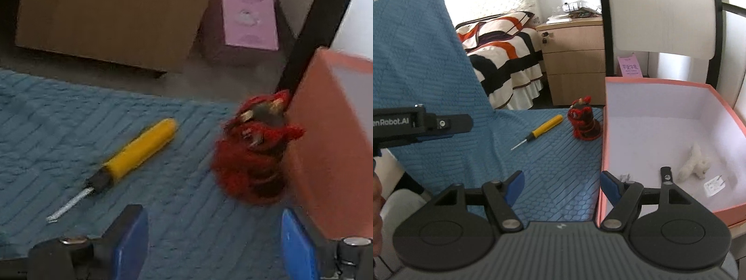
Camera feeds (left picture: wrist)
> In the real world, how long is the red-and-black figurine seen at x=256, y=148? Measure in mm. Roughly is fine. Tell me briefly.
around 103 millimetres
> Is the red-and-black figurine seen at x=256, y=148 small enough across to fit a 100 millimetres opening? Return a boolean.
true
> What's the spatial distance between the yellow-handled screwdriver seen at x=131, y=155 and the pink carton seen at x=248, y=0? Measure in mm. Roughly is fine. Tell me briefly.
Somewhere around 984 millimetres.
